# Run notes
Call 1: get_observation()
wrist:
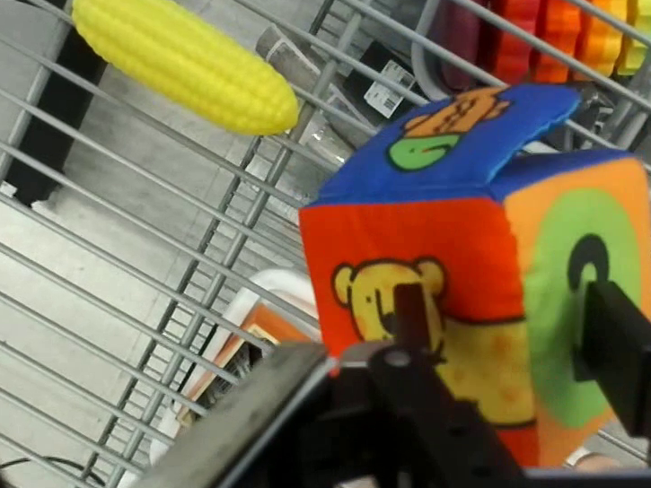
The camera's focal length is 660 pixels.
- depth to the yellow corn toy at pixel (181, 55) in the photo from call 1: 24 cm
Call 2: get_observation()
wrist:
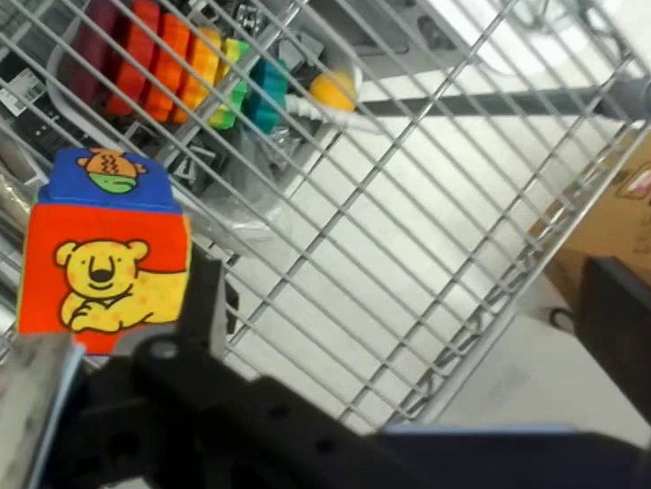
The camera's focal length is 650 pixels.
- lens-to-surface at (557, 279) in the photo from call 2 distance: 132 cm
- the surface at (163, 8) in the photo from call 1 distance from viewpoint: 25 cm
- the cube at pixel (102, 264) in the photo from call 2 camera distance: 29 cm
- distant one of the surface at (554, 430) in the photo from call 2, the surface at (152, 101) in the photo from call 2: the surface at (152, 101) in the photo from call 2
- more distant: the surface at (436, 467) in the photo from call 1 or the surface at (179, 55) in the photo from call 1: the surface at (179, 55) in the photo from call 1
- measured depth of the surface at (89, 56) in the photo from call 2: 76 cm
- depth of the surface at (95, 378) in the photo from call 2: 12 cm
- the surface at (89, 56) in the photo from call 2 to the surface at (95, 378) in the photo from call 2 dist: 73 cm
